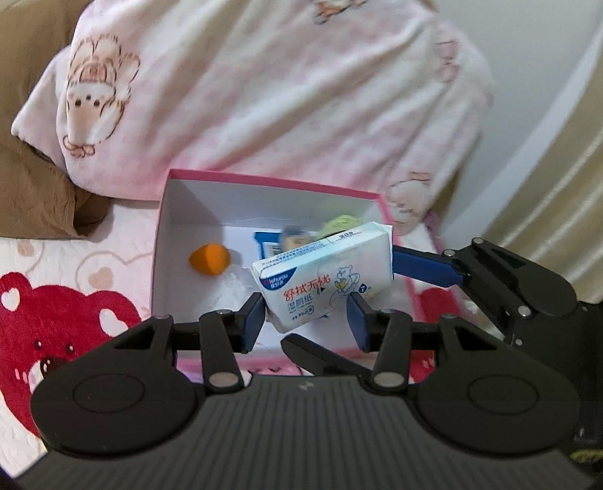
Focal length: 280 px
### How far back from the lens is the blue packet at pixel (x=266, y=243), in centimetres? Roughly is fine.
Estimated at 39 centimetres.

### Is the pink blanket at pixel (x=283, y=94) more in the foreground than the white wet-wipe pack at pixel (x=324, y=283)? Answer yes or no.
no

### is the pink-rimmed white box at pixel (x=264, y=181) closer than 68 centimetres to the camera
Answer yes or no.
yes

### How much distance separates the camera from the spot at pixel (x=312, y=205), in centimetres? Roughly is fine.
Its depth is about 39 centimetres.

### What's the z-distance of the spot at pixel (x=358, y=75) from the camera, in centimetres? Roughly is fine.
Maybe 30 centimetres.

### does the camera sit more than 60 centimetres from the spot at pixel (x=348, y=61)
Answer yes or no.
no

